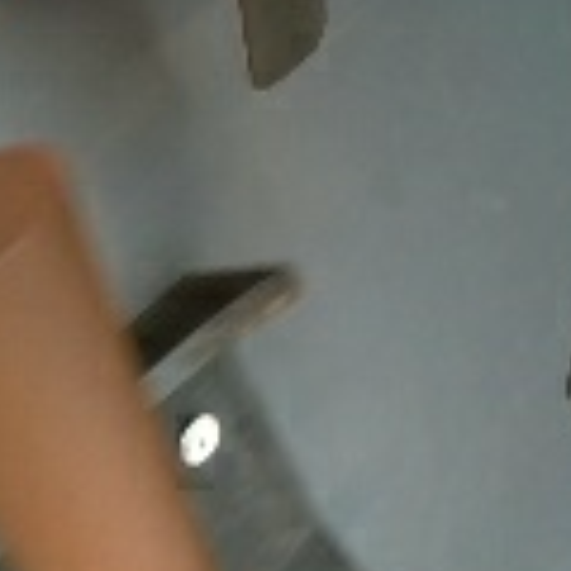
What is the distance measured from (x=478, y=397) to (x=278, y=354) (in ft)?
0.29

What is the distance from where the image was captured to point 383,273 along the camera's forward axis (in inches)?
10.58

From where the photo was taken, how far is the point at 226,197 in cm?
24.5

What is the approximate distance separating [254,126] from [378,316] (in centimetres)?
6.7

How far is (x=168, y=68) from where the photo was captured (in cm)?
23.7

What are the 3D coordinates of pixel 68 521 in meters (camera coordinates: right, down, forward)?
(-0.038, 0.032, 0.139)

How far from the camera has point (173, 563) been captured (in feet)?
0.54

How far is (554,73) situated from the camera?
304 mm

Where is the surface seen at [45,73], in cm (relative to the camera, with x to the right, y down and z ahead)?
(-6.7, -4.5, 22.3)

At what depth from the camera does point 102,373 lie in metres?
0.13

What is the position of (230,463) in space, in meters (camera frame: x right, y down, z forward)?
(-0.017, 0.042, 0.237)

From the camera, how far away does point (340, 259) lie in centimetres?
26.2

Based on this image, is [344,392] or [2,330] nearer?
[2,330]

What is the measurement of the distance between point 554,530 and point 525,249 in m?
0.09

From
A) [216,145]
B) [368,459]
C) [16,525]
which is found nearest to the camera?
[16,525]

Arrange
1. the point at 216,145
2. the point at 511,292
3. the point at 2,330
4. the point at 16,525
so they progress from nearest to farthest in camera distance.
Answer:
the point at 2,330, the point at 16,525, the point at 216,145, the point at 511,292

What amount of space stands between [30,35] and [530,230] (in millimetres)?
191

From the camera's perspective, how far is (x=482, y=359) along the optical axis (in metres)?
0.29

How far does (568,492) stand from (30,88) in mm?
238

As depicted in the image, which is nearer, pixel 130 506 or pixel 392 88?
pixel 130 506

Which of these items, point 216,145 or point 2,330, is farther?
point 216,145

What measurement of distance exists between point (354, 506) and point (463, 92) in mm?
126

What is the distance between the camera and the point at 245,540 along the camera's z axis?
0.24 m
